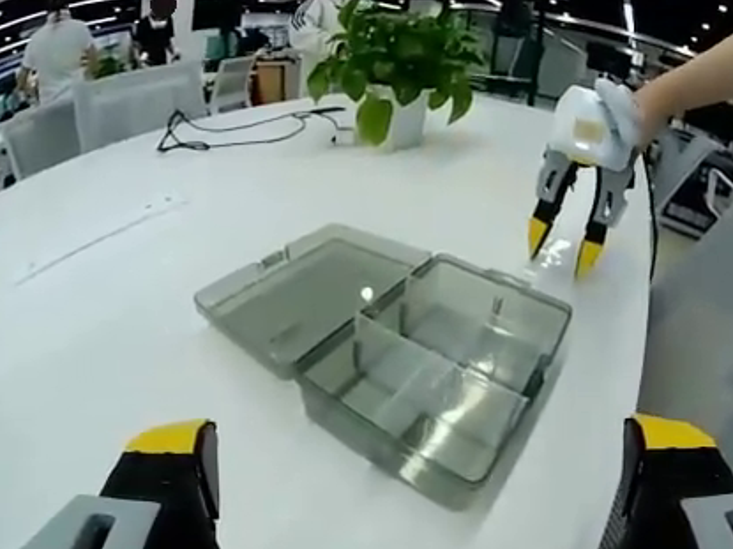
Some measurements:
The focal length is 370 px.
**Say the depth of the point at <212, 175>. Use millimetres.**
The point at <212, 175> sits about 569 mm away.

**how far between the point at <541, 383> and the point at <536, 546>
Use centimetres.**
About 9.6 cm, straight-line.

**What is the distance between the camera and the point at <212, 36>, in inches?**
That's 114.7 in.

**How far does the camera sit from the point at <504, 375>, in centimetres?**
24.5 cm or so.

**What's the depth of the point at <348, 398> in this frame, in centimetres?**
Around 23.1 cm.

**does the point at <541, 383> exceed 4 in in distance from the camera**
yes

